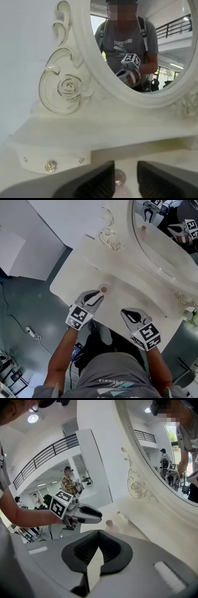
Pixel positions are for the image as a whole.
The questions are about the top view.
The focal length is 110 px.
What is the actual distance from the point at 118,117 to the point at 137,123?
74 mm

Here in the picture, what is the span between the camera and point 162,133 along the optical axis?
29.3 cm

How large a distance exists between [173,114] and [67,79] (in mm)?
437

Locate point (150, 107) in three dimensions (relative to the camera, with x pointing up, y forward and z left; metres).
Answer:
(-0.027, 0.357, -0.182)

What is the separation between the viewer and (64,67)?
0.955ft

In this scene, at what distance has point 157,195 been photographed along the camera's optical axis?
0.053 m

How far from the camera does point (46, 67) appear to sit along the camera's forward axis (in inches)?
11.25

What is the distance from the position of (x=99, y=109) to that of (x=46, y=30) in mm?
266

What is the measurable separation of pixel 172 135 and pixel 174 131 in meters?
0.036

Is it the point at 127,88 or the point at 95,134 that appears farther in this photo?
the point at 127,88

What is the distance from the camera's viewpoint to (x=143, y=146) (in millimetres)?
365

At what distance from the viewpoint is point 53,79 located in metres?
0.293

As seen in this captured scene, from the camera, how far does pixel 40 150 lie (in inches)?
8.37

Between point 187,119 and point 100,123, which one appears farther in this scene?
point 187,119

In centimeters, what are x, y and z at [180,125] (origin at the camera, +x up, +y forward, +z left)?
(-10.6, 35.5, -33.0)

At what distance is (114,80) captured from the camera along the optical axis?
31.8cm

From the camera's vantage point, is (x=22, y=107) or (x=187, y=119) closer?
(x=22, y=107)
